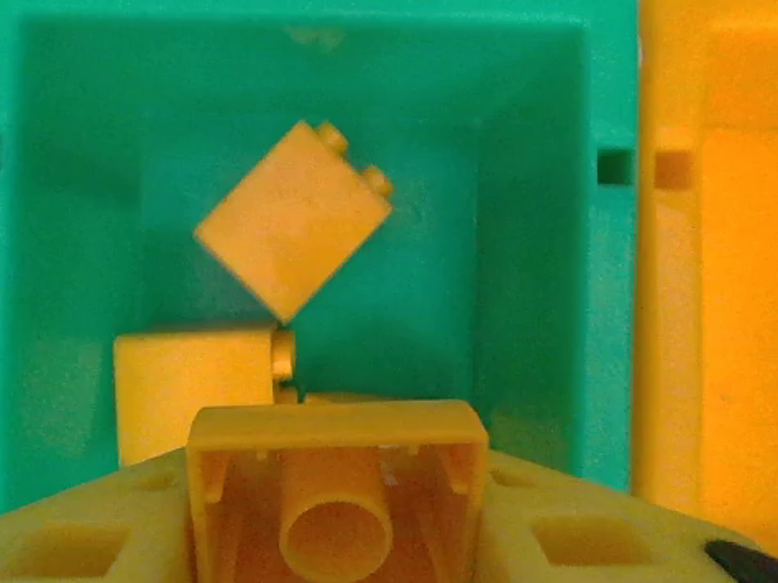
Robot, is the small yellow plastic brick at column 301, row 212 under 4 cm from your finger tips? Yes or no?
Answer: No.
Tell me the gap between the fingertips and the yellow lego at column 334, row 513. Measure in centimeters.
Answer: ~1.5 cm.
